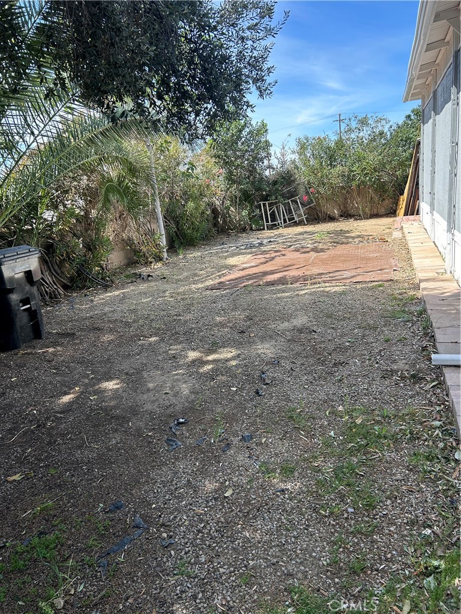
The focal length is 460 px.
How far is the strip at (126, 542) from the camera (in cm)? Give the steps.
Endpoints: (103, 557), (140, 529)
True span ≈ 20.3 cm
Span in pixels = √((140 − 103)² + (557 − 529)²) = 46 px
Depth = focal length × true span / span in pixels = 460 × 20.3 / 46 = 203.0 cm
